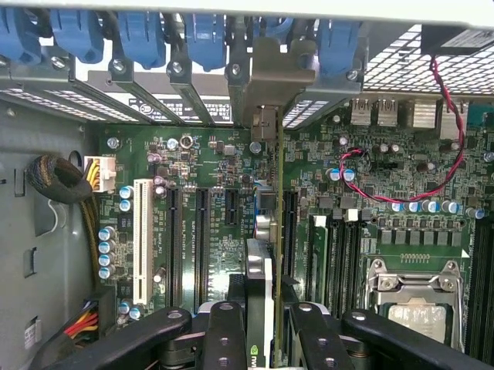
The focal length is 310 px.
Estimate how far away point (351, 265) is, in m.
0.22
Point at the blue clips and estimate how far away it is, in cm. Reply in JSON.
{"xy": [143, 35], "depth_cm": 9.0}
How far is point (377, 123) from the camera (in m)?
0.20
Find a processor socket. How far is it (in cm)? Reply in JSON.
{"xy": [413, 301], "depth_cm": 22.0}
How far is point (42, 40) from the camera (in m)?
0.10
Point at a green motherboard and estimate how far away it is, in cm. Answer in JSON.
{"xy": [217, 177], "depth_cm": 21.7}
